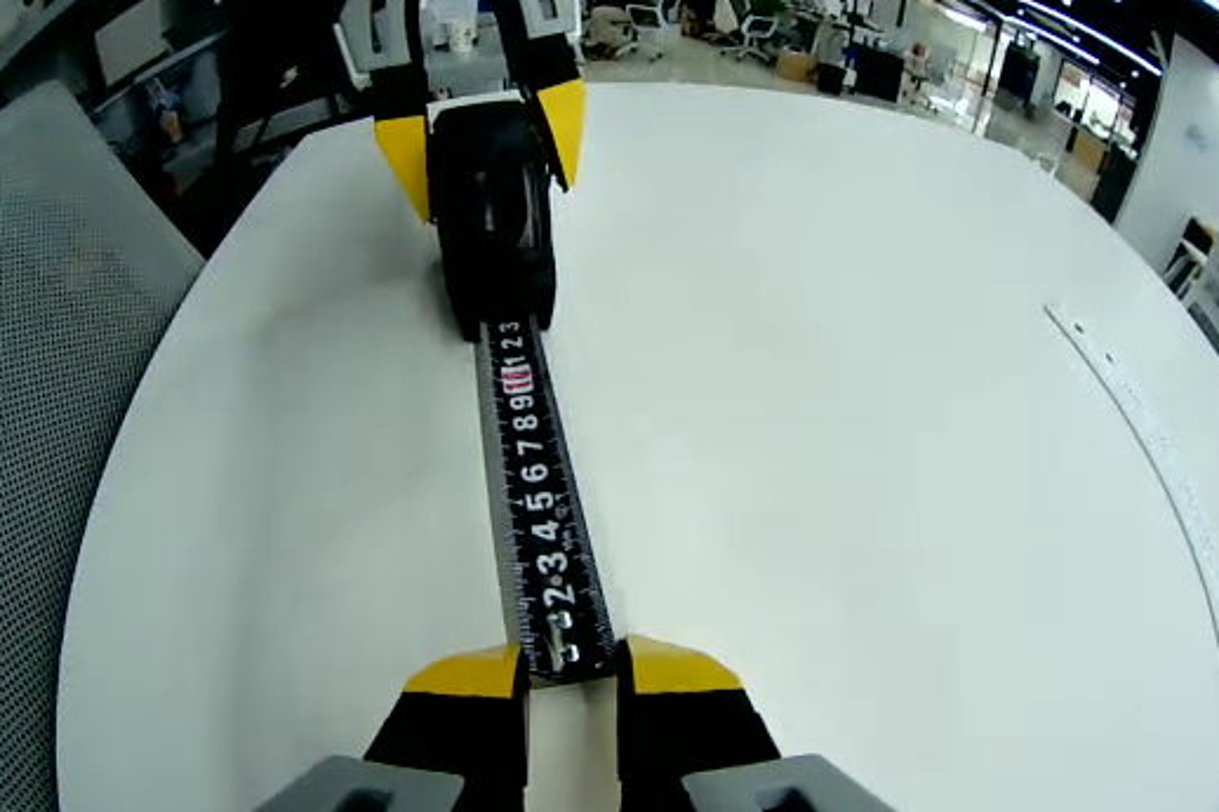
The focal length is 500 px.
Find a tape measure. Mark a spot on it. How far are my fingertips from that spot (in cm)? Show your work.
Where the fingertips would meet: at (572, 639), depth ≈ 12.5 cm
Tape measure: at (547, 561), depth ≈ 13.3 cm
Ahead = object depth - fingertip depth = 13.3 - 12.5 = 0.8 cm
Right of the fingertips ≈ -0.7 cm
Down from the fingertips ≈ -2.0 cm
Total distance = √(ahead² + right² + down²) = √(0.8² + (-0.7)² + (-2.0)²) = 2.3 cm
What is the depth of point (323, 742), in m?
0.107
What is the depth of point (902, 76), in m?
3.196
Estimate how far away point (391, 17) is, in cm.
14.2
